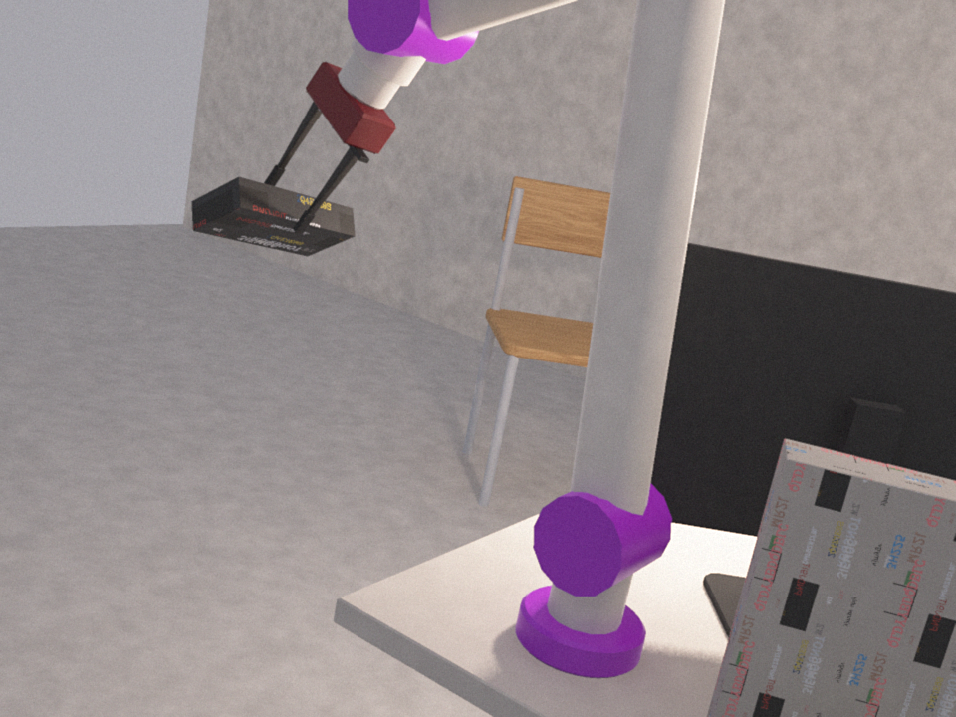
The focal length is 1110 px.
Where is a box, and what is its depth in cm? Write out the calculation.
Pixel: (270, 217)
Endpoints: (195, 199), (354, 234)
Apparent span = sqrt((354 - 195)^2 + (234 - 199)^2) = 163 px
True span: about 19.3 cm
Depth = focal length * true span / apparent span = 1110 * 19.3 / 163 = 131.4 cm
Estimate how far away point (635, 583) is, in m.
1.32
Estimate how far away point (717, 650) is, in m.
1.20
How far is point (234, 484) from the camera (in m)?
2.86
